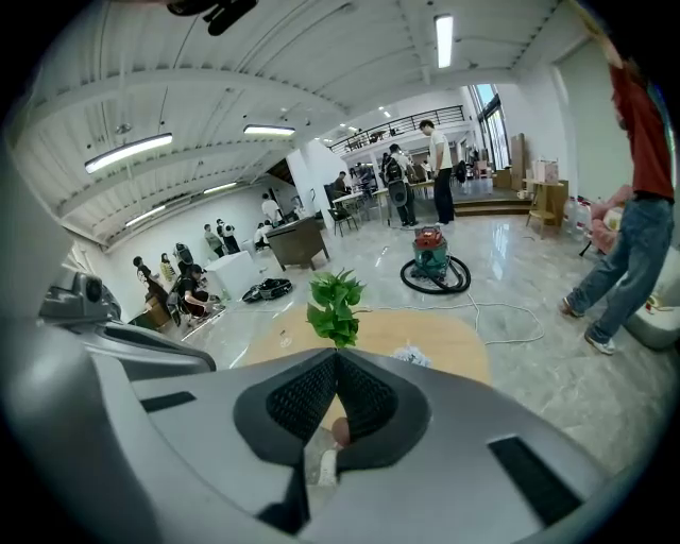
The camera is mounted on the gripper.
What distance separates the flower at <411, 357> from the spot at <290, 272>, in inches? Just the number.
103.5
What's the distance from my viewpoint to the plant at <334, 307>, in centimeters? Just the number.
46.6
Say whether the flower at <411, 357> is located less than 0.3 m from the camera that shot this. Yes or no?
no
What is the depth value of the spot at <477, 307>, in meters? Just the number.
0.986
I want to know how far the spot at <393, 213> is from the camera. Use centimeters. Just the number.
383.8
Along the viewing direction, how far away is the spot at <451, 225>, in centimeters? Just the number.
237.2
